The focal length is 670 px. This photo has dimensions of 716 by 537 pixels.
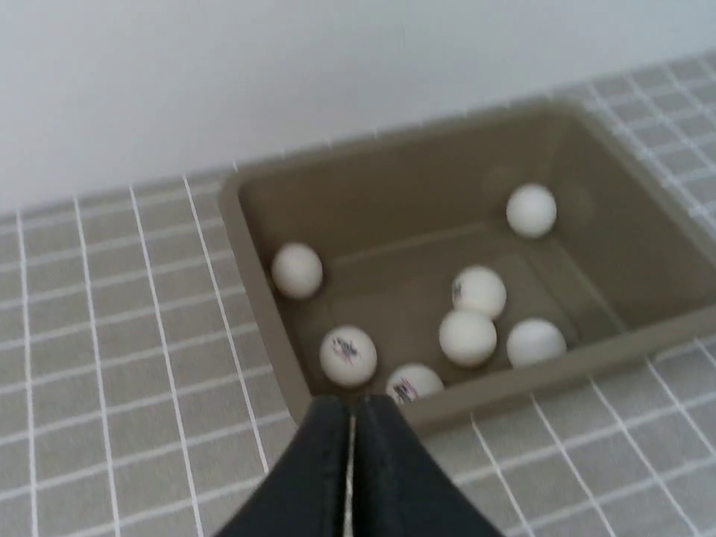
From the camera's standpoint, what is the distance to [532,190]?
57.3 cm

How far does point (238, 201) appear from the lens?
0.473 meters

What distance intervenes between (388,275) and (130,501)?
0.255 metres

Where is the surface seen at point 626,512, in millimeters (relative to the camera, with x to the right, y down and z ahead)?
(167, 153, 427)

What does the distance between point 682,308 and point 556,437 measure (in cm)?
12.5

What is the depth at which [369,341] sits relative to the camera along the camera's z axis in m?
0.476

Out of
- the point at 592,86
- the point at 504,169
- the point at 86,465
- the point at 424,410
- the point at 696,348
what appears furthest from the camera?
the point at 592,86

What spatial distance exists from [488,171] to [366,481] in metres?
0.499

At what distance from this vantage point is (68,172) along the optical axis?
58.7 centimetres

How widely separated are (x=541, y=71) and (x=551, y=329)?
331 millimetres

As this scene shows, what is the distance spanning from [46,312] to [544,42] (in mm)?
513

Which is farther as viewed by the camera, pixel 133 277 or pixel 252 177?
pixel 133 277

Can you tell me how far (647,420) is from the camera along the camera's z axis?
0.472 meters

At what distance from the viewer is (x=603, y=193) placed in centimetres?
52.8

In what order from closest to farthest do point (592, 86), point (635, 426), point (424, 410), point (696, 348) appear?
point (424, 410) < point (635, 426) < point (696, 348) < point (592, 86)

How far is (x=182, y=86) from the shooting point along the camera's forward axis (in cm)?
56.4

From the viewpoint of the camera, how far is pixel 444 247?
571mm

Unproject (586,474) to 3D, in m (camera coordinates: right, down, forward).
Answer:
(0.148, 0.134, 0.443)

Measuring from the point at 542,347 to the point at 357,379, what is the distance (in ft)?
0.419

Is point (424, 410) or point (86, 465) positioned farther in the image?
point (86, 465)

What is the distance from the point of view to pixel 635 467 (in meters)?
0.448

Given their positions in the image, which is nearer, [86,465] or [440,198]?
[86,465]

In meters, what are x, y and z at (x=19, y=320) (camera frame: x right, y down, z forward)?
(-0.259, 0.040, 0.509)
